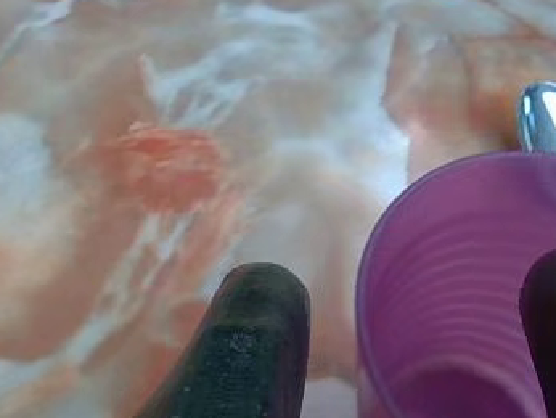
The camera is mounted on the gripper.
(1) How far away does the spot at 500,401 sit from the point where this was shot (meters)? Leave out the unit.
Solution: 0.177
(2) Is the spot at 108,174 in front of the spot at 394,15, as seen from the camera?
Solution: Yes
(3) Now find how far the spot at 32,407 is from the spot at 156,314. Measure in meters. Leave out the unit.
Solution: 0.040
